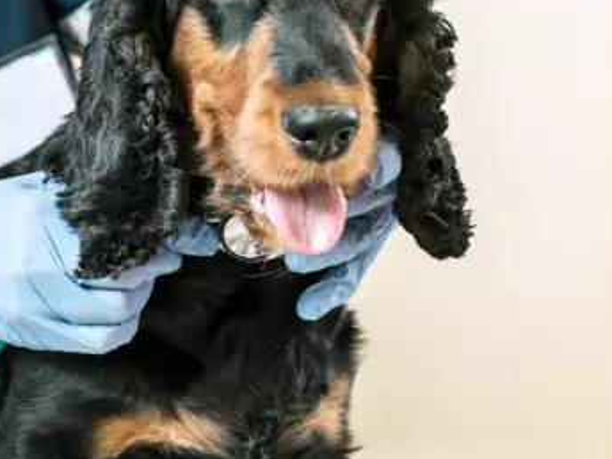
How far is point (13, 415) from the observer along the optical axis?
3.37 feet

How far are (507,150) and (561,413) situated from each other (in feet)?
1.14

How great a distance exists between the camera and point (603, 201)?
5.89 ft

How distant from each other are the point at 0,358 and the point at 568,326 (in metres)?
0.87

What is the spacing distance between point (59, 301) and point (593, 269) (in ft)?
3.14

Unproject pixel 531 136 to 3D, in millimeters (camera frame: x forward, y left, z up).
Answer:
(1656, -219, 92)

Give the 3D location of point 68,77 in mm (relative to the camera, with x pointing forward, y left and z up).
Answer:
(1255, 184, 118)

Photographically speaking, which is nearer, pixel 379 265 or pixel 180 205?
pixel 180 205

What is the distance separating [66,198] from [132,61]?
10 cm

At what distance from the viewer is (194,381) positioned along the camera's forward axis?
990 mm

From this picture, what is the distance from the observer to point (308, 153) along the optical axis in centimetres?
85

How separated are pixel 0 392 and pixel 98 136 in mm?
248

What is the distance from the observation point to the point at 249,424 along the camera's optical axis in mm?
989

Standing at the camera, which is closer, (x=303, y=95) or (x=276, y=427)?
(x=303, y=95)

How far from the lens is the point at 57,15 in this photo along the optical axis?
1312 mm

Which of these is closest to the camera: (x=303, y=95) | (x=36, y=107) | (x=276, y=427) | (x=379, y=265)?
(x=303, y=95)

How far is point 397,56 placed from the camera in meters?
0.97

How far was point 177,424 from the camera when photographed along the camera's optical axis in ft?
3.22

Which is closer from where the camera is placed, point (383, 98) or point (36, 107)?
point (383, 98)

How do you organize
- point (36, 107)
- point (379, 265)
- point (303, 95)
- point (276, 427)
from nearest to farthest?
point (303, 95) < point (276, 427) < point (36, 107) < point (379, 265)

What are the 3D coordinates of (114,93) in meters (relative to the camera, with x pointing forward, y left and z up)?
(0.91, 0.11, 0.08)

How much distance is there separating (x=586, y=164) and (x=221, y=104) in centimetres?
94

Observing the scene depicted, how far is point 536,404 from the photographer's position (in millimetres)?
1824
